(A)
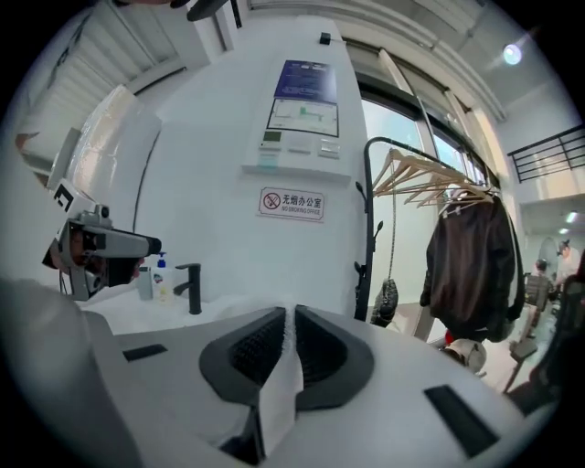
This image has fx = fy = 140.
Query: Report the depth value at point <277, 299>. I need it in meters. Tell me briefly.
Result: 0.496 meters.
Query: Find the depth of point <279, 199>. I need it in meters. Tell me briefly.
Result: 0.517 meters, roughly.
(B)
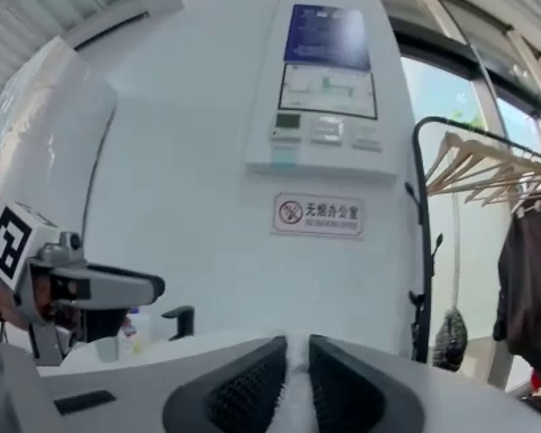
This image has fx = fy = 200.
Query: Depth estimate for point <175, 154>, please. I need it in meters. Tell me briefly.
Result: Roughly 0.620 meters from the viewpoint.
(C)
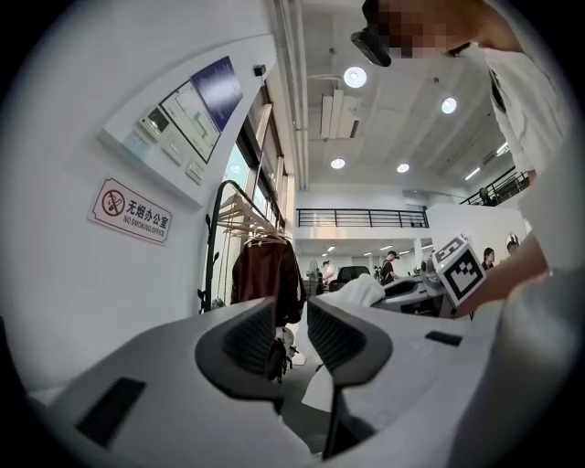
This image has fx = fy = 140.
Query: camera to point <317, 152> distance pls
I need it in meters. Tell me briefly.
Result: Roughly 4.810 meters.
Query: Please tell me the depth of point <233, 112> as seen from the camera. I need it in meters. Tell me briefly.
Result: About 0.636 meters from the camera.
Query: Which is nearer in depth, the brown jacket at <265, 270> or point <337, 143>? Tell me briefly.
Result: The brown jacket at <265, 270>, by the look of it.
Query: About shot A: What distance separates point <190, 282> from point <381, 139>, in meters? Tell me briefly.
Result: Just about 0.923 meters.
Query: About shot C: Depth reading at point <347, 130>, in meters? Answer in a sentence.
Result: The camera is 3.667 meters from point <347, 130>.
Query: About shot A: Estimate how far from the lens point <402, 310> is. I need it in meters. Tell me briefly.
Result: Around 0.865 meters.
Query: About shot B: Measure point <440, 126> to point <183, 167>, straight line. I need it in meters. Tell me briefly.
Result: Around 0.822 meters, point to point.
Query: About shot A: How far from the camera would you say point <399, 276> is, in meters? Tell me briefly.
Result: Close to 0.777 meters.
